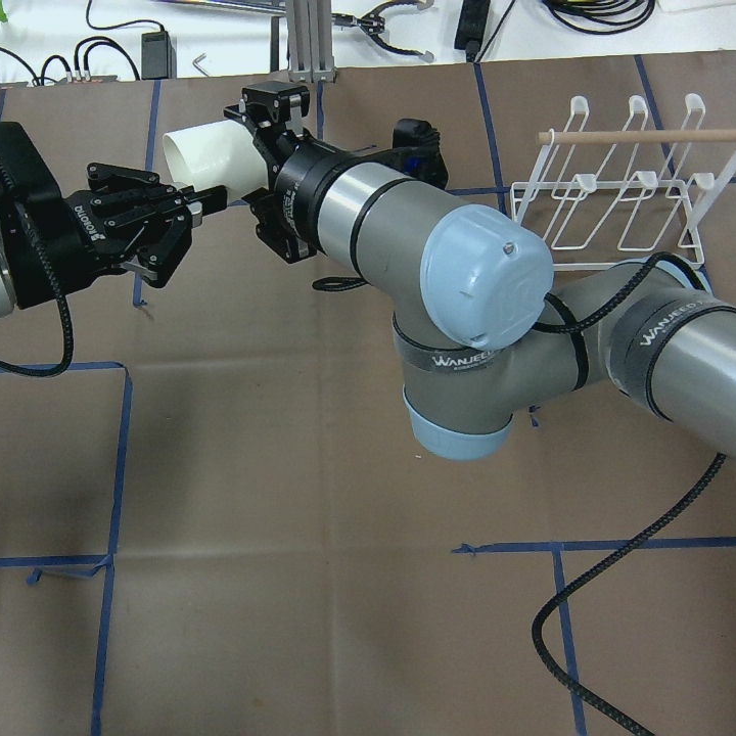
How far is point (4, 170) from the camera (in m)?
0.451
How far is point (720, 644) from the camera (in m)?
0.729
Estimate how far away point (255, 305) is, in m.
0.916
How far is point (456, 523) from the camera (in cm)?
79.3
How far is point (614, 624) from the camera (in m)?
0.741
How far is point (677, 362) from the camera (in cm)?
41.9
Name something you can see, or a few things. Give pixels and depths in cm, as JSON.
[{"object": "aluminium frame post", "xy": [311, 61], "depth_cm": 103.6}, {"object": "black power adapter", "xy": [158, 55], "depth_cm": 119.8}]
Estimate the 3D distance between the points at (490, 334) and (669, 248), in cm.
62.7
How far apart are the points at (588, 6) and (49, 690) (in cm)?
129.1
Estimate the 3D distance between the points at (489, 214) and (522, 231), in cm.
2.5
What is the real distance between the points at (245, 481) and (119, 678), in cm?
24.3
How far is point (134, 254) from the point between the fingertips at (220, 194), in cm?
9.4
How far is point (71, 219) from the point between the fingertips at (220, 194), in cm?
13.3
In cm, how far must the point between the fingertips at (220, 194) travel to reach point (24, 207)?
18.6
